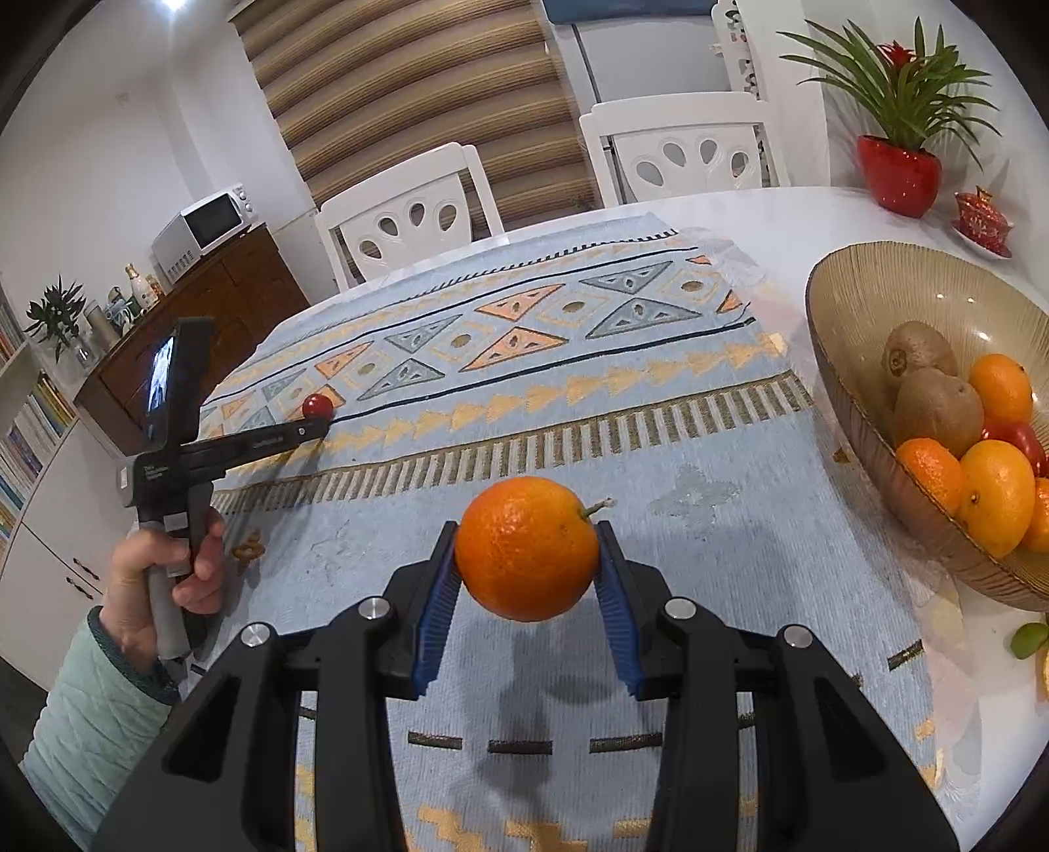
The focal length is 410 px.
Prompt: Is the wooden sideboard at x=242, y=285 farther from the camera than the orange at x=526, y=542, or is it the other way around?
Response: The wooden sideboard

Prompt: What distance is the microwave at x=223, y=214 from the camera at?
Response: Around 48.0 inches

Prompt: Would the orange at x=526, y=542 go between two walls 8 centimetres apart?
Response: Yes

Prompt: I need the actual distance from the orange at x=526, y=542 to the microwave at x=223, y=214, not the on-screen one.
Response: Around 78.9 inches

